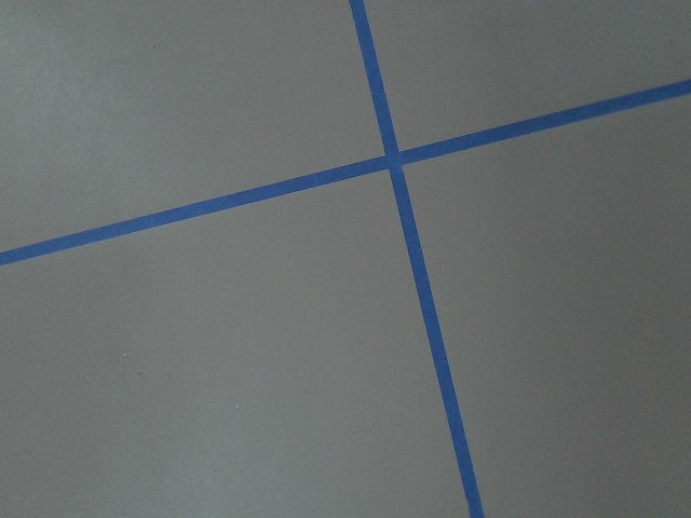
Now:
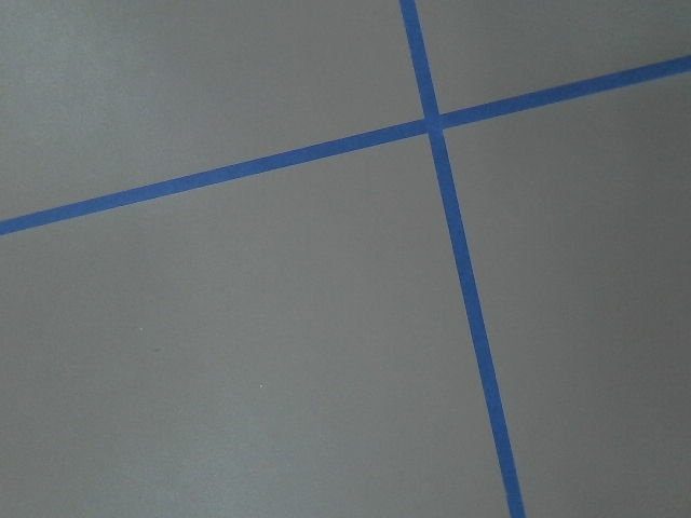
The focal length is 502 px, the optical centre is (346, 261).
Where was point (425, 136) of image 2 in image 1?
[387, 171]
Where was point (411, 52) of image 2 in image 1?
[372, 95]
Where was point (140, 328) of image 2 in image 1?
[124, 353]
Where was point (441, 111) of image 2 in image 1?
[400, 149]
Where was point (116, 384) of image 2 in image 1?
[101, 407]
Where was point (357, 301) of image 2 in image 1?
[327, 325]
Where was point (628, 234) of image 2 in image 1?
[574, 259]
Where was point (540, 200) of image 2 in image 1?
[492, 229]
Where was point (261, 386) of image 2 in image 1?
[238, 406]
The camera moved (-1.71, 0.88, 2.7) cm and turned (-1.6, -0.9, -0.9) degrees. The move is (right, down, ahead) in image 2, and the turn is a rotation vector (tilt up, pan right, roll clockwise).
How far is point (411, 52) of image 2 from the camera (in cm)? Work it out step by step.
Same point in image 1: (372, 95)
Lens distortion: small
Corrected for the turn = (372, 95) rotated by (1.6, 0.9, 0.9) degrees = (383, 80)
Disparity in x = 383 - 411 = -28 px
Pixels from centre = 383 - 346 = 37 px
Depth = (focal length * move right - pixels from centre * move ahead) / disparity = (502 * (-1.71) - 37 * 2.7) / (-28) = (-858.42 - 99.9) / (-28) = -958.32 / (-28) = 34.2 cm
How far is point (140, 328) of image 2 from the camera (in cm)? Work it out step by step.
Same point in image 1: (124, 353)
Lens distortion: small
Corrected for the turn = (124, 353) rotated by (1.6, 0.9, 0.9) degrees = (133, 335)
Disparity in x = 133 - 140 = -7 px, too small to triangulate
Depth ~ 36.3 cm
